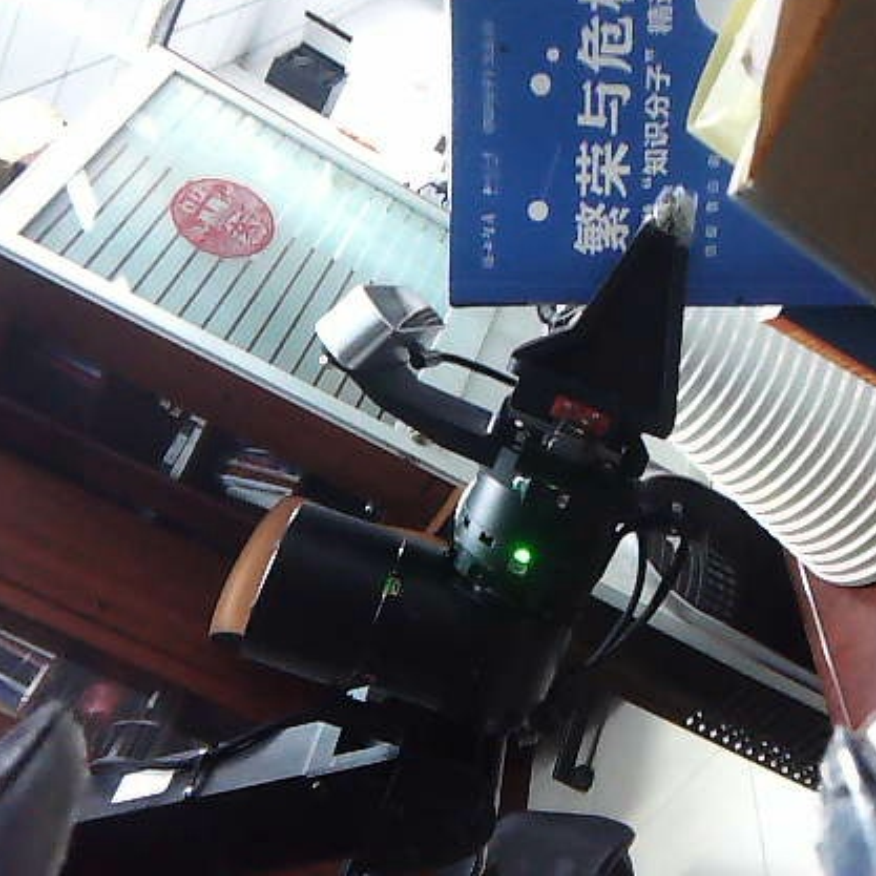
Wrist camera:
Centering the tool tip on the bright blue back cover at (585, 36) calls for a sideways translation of 0.028 meters right.
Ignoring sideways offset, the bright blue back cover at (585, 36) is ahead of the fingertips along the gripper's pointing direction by 0.266 meters.
